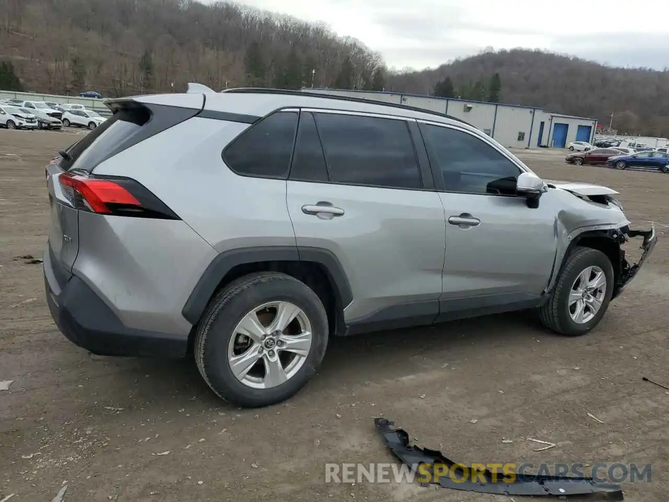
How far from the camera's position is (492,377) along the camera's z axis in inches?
154

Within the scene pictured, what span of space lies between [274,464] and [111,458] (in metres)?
0.84

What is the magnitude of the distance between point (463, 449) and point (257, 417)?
3.98ft

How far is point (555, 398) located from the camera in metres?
3.63

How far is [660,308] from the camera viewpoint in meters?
5.72

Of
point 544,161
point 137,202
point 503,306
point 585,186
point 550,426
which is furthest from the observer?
point 544,161

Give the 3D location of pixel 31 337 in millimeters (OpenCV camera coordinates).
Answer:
(-2351, 670, 4133)

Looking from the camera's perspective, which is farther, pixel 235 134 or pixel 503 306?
pixel 503 306

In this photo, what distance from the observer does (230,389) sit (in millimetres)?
3129

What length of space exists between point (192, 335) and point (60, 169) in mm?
1337

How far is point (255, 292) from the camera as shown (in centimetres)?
306

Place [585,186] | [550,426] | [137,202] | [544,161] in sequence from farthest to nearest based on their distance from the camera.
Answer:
[544,161] → [585,186] → [550,426] → [137,202]

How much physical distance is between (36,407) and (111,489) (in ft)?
3.30

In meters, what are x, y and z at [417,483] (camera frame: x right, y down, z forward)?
(0.42, 1.19, 2.72)

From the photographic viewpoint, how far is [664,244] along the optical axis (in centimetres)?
942

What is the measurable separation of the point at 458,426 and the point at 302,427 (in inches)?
37.2

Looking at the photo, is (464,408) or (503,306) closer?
(464,408)

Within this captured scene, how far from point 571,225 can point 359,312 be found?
217cm

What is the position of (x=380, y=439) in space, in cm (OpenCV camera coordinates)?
(27, 108, 306)

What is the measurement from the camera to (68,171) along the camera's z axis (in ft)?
10.1

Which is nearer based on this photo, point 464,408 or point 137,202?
point 137,202

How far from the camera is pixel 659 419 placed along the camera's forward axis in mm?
3439

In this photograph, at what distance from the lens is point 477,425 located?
325cm
